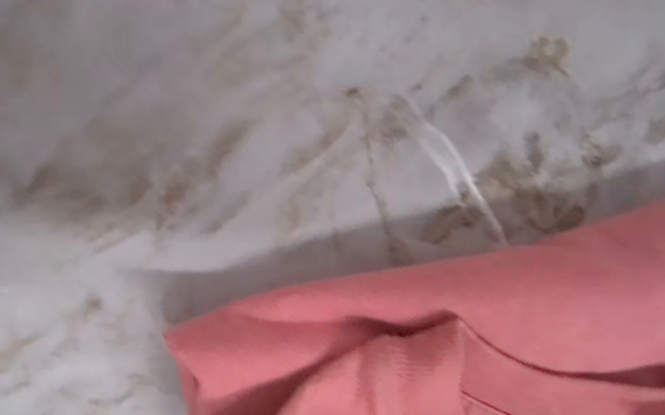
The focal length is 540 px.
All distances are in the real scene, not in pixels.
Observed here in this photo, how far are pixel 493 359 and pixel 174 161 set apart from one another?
112 millimetres

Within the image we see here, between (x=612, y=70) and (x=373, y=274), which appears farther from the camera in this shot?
(x=612, y=70)

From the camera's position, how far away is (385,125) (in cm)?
17.3

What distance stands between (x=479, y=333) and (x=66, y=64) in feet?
0.457

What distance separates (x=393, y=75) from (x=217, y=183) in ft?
0.195

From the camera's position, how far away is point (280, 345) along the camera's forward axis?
15.3 cm

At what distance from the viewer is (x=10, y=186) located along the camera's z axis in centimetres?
14.2

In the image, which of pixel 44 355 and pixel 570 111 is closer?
pixel 44 355

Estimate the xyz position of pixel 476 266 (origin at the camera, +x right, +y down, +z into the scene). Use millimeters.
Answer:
(41, 18, 170)

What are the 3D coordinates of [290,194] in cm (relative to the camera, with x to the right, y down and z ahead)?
(-1.4, -0.3, 16.6)

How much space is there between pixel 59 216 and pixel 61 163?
1.4cm

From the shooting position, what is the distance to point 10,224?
0.142m

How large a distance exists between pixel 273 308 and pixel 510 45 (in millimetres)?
102

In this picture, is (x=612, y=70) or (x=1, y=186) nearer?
(x=1, y=186)

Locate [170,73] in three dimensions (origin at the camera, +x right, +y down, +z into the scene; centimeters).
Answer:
(-4.6, -3.5, 15.4)

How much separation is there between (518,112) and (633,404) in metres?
0.095

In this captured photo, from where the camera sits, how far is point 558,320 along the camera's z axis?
0.176 meters

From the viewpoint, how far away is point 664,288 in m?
0.185

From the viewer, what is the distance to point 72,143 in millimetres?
146

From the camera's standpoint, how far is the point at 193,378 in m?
0.145

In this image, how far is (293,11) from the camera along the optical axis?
164 millimetres
